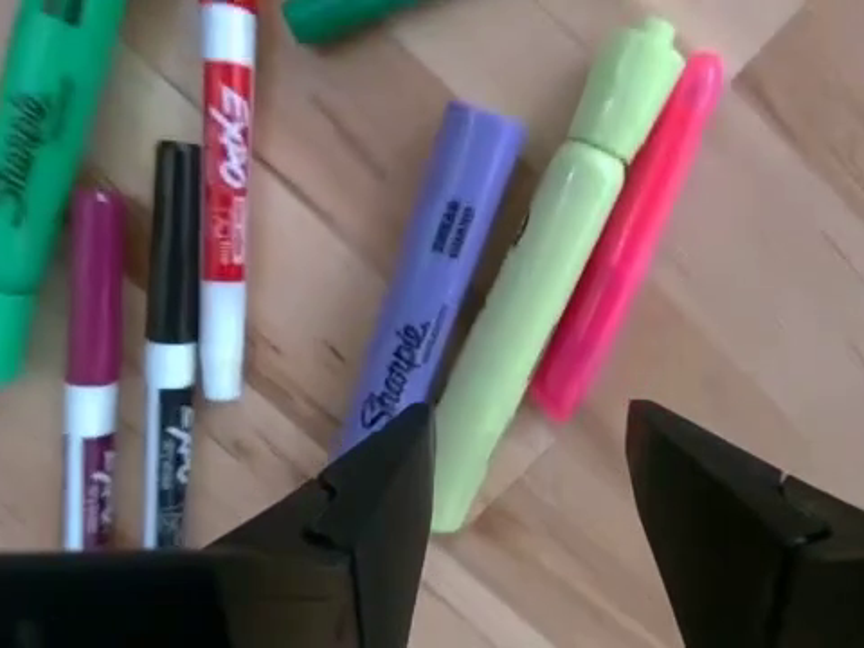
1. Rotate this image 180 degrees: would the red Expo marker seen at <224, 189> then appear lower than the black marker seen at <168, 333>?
yes
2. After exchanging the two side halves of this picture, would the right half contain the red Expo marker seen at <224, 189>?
yes
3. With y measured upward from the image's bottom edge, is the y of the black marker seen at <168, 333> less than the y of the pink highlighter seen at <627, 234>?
yes
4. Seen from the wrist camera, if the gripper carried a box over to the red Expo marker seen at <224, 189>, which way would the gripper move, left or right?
left
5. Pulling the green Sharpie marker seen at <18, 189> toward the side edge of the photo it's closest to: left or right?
left
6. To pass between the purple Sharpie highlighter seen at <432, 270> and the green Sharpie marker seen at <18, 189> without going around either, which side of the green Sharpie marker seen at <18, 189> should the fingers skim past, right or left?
right
